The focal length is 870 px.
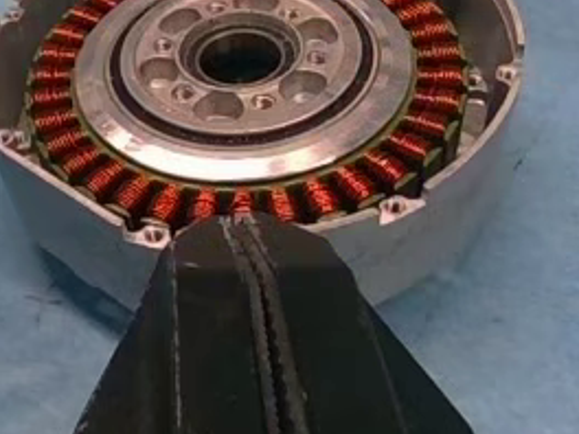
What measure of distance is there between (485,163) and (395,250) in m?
0.019

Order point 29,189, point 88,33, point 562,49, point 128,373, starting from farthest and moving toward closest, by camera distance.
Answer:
point 562,49 > point 88,33 > point 29,189 > point 128,373

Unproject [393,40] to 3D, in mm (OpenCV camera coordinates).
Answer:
(18, -32, 159)

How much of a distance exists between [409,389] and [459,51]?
0.097m

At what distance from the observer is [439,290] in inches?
6.38

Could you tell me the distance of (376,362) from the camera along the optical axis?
7.6cm

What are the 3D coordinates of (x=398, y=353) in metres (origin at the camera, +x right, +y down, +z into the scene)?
(0.009, 0.012, 0.079)

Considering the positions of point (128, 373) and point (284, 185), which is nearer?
point (128, 373)

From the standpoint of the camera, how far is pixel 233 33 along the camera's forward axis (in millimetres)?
163

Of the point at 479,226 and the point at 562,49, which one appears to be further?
the point at 562,49

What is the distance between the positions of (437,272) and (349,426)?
98 mm

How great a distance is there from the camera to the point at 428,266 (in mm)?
145

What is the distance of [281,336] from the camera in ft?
0.248

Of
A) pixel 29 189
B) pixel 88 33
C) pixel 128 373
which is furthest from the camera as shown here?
pixel 88 33

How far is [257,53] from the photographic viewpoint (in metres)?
0.164

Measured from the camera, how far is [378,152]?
145 mm

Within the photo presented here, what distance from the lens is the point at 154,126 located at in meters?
0.147

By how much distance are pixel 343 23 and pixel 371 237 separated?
0.160 feet

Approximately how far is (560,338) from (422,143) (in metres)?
0.041

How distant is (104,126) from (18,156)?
0.058 feet

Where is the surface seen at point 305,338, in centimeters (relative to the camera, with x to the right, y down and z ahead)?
(0.1, 1.0, 7.6)

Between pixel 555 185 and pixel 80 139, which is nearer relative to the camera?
pixel 80 139

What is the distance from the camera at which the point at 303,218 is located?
0.141 m
